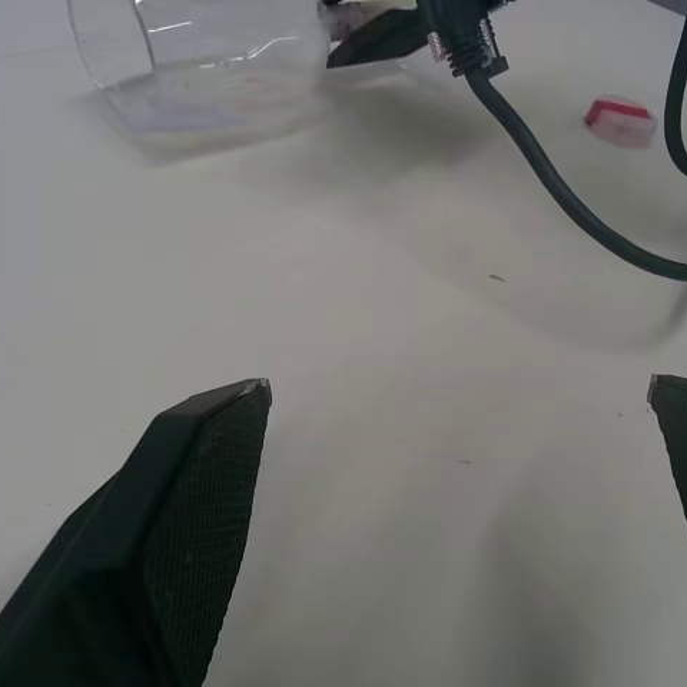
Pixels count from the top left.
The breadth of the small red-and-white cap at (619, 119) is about 0.04 meters.
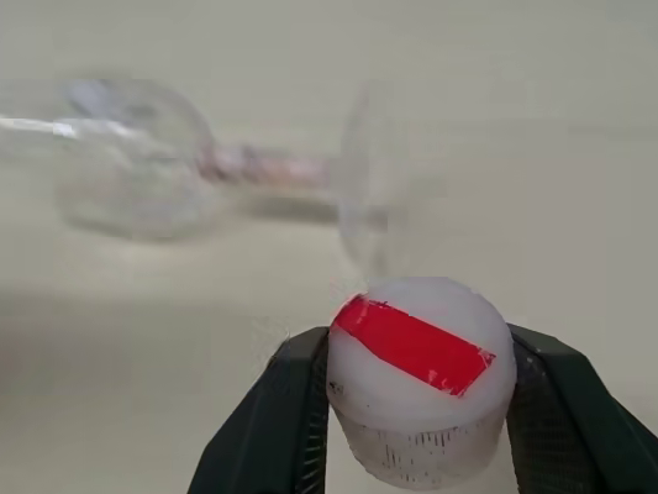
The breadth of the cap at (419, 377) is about 0.03 meters.
